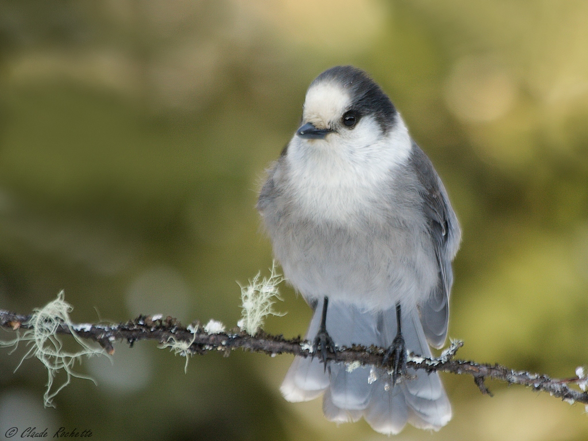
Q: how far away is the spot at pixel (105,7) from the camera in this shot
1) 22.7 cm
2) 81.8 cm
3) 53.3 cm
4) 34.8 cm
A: 3
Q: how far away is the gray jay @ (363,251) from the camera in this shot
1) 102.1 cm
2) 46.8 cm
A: 2
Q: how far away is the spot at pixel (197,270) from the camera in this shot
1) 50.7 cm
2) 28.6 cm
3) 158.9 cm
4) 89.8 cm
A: 1
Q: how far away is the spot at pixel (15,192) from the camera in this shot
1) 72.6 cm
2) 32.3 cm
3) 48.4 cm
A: 3
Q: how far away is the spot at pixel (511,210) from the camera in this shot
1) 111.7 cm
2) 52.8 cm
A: 2
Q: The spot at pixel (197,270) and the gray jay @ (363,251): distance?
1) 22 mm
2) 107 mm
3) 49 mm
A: 2
